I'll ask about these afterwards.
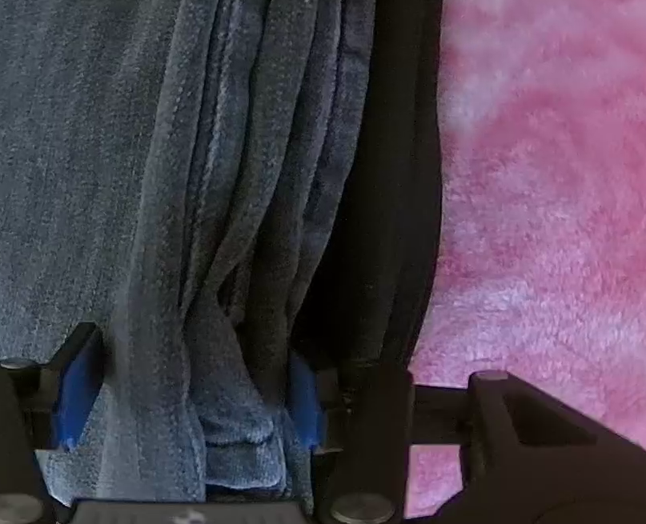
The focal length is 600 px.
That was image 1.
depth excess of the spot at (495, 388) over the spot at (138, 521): 3.4 centimeters.
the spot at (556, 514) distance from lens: 6.0 centimeters.
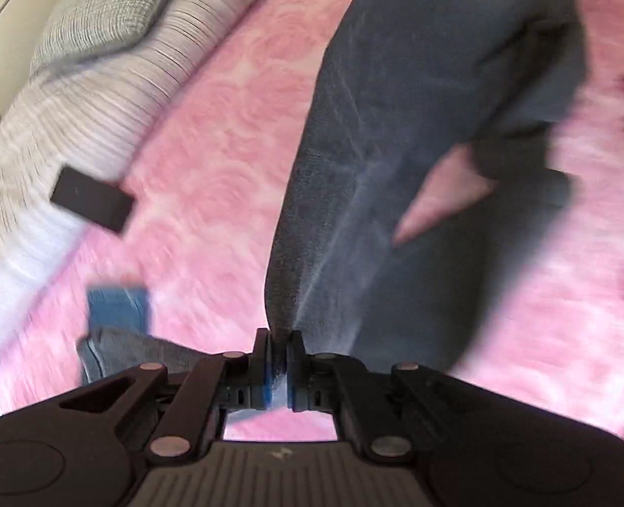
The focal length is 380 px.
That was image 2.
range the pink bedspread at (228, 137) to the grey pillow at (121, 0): 37.9 centimeters.
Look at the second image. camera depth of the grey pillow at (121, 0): 52.5 centimeters.
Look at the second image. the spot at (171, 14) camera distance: 55.1 centimeters.
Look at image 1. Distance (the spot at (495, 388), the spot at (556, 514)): 3.2 centimeters.
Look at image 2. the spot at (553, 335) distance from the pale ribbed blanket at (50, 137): 83.7 centimeters.
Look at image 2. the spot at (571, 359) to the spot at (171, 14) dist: 78.4 centimeters.
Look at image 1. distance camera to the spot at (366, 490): 6.7 centimeters.
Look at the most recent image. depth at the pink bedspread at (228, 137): 53.8 centimeters.
